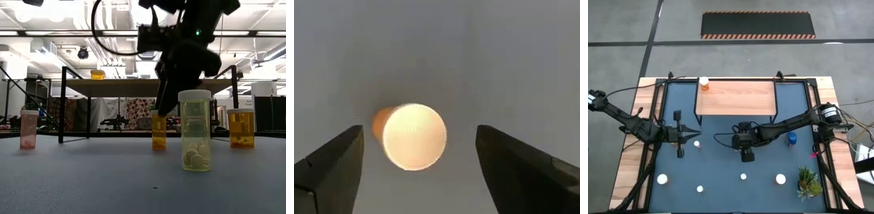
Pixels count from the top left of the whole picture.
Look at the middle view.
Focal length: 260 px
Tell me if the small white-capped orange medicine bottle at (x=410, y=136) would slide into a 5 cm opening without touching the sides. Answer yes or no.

yes

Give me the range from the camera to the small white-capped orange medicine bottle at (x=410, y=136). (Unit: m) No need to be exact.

0.10

